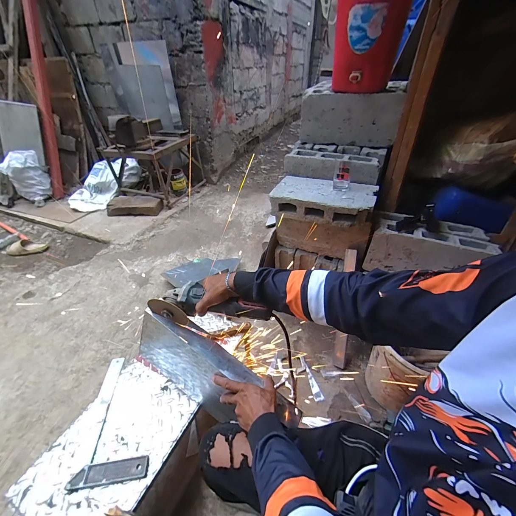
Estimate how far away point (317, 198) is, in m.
0.985
